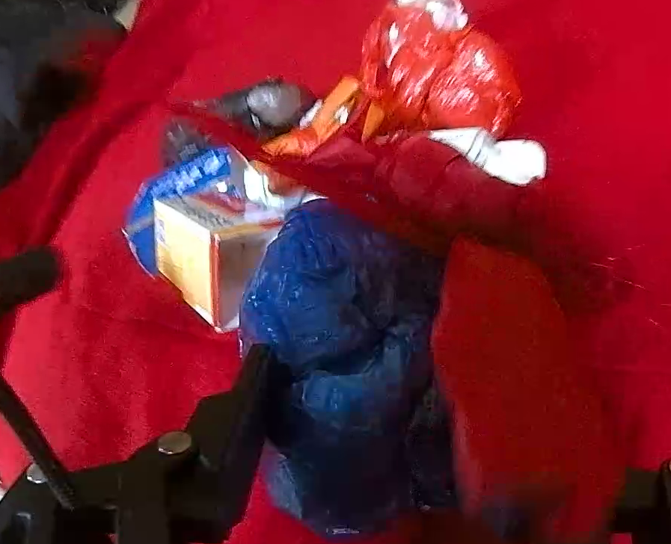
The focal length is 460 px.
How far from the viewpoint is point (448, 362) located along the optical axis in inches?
3.74

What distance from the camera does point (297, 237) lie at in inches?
5.12

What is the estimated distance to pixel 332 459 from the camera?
0.11 m

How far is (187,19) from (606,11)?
0.52 m

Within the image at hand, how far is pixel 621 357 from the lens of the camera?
13.5cm

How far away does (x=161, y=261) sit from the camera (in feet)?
0.82

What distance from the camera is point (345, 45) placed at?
0.33 m

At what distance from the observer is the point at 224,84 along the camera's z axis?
417mm

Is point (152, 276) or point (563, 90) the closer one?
point (563, 90)

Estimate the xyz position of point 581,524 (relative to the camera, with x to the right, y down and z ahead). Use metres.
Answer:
(0.038, 0.041, 0.057)

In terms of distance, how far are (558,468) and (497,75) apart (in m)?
0.17

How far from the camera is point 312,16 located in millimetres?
400

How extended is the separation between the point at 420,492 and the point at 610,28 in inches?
10.02

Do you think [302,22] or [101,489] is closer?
[101,489]

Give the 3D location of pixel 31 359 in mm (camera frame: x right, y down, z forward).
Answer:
(-294, 91, 370)

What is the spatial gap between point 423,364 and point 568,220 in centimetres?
10.2

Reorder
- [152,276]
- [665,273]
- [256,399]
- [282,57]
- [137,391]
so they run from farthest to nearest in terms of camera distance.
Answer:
[282,57] > [152,276] > [137,391] > [665,273] > [256,399]

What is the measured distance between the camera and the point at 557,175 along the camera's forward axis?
0.18 meters

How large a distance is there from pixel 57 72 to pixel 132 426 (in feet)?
1.75

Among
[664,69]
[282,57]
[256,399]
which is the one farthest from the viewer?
[282,57]

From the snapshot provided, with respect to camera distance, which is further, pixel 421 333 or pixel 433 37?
pixel 433 37

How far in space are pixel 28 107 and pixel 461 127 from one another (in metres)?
0.61

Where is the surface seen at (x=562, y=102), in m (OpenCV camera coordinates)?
(0.112, -0.082, 0.196)
